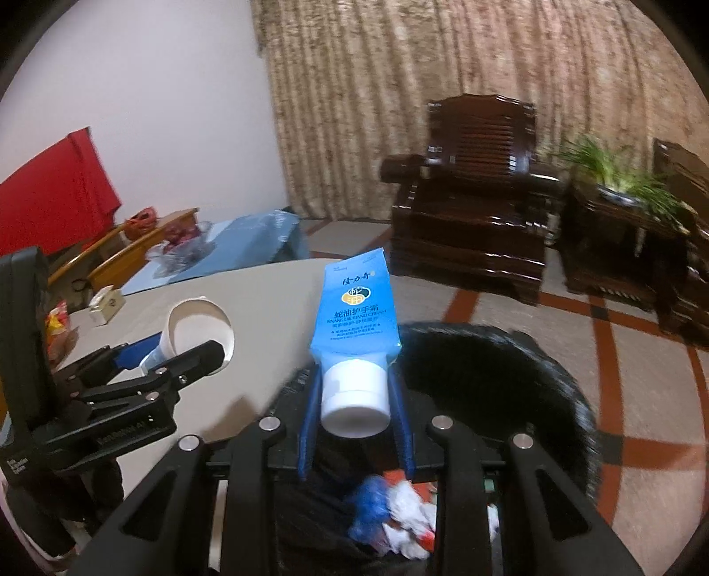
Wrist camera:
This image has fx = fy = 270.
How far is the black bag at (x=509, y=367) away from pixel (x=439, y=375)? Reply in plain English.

About 89 millimetres, straight-line.

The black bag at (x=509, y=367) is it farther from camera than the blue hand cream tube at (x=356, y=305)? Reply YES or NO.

YES

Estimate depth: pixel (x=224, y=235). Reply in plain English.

Estimated at 927 millimetres.

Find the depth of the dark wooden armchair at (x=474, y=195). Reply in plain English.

Estimated at 1441 millimetres.

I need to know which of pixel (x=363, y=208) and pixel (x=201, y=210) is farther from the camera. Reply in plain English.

Farther: pixel (x=363, y=208)

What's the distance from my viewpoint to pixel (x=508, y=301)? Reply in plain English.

1115 millimetres.

